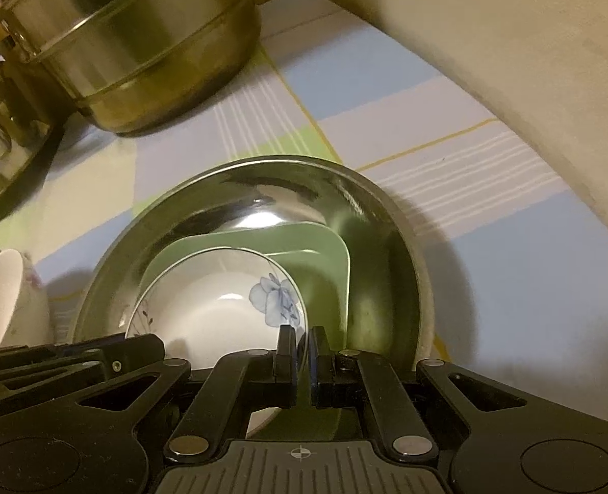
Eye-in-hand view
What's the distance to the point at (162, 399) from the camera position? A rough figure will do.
3 inches

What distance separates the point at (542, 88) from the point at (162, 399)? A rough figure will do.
10 inches

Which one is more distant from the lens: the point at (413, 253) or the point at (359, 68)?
the point at (359, 68)

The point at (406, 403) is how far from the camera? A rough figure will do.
3 inches

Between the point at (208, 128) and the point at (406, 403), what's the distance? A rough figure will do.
13 inches

